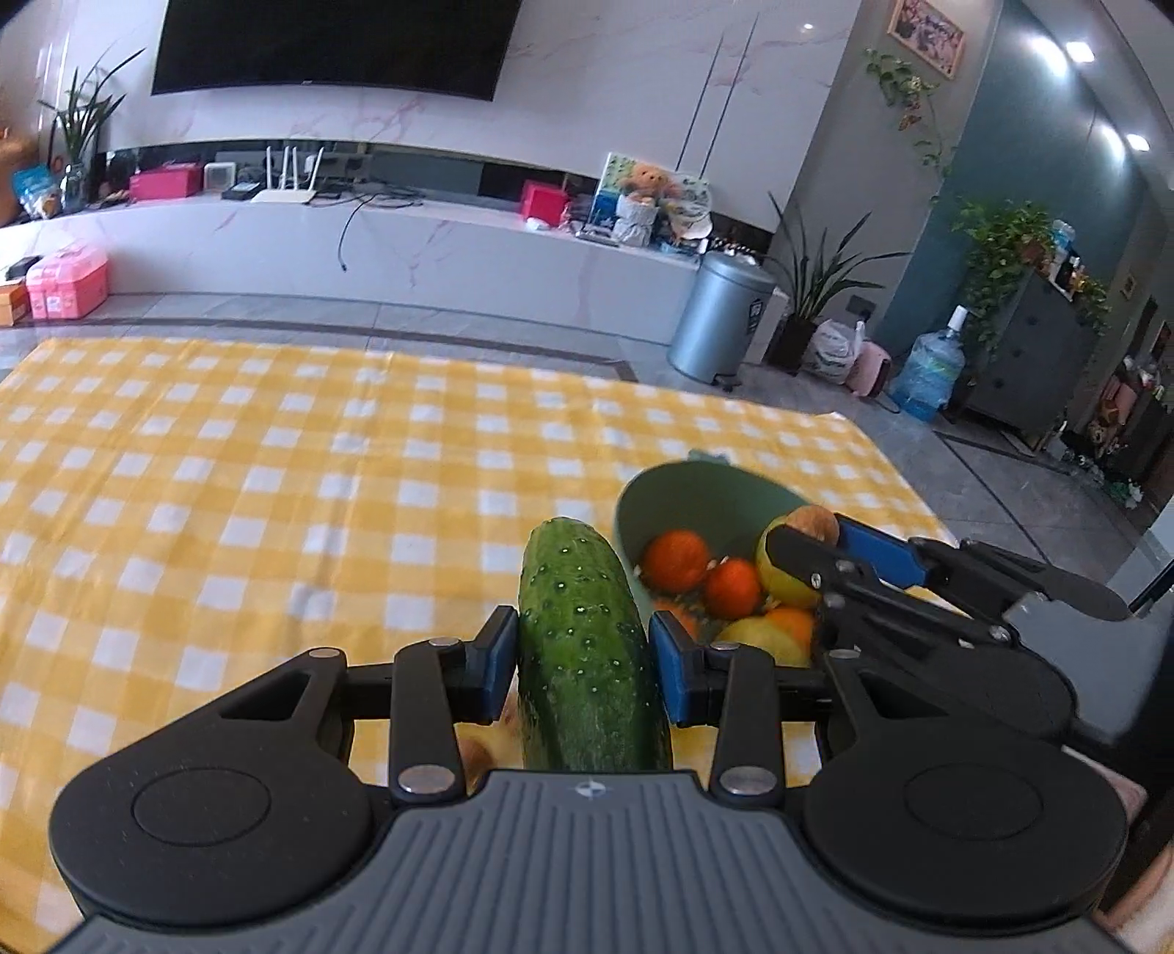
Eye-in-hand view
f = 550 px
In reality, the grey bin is 24.0 centimetres wide.
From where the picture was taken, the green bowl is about 40.9 centimetres away.
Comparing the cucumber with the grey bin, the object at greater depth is the grey bin.
